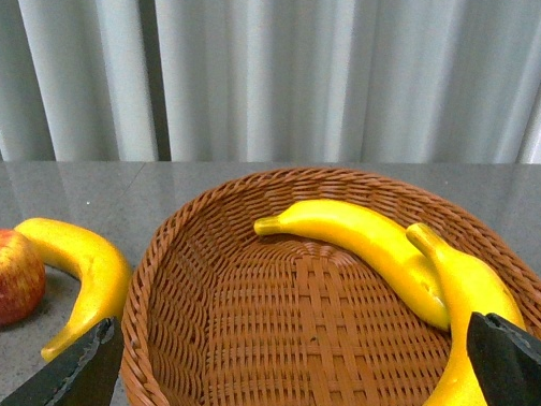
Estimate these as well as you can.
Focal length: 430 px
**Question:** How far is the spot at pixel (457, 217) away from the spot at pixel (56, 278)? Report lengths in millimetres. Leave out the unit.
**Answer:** 345

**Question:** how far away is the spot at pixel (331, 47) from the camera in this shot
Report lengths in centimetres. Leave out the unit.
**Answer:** 59.2

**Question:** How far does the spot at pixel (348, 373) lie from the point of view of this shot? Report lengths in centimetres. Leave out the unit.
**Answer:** 27.0

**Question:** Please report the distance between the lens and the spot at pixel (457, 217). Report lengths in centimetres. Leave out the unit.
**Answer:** 35.1

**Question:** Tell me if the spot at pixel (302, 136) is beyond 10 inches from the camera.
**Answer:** Yes.

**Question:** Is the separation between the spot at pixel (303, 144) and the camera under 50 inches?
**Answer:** Yes.

